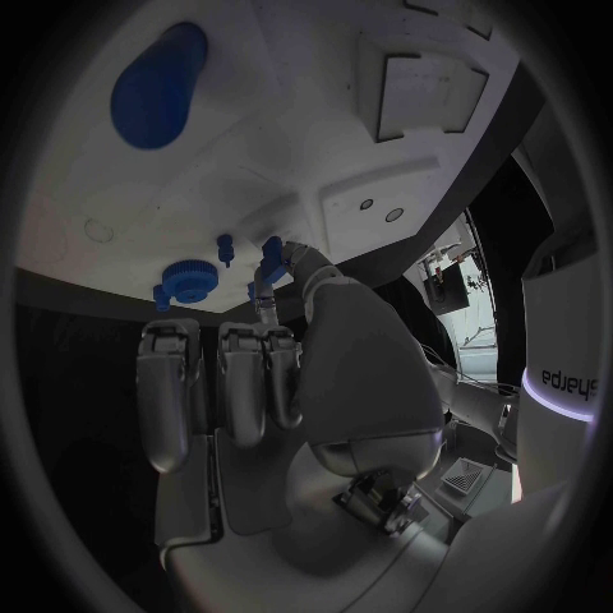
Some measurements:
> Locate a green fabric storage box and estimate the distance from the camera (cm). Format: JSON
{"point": null, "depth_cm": null}
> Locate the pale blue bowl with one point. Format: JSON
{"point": null}
> Where in the image do you see the blue gear, and how far from the camera (in cm)? Format: JSON
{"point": [189, 280], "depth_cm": 15}
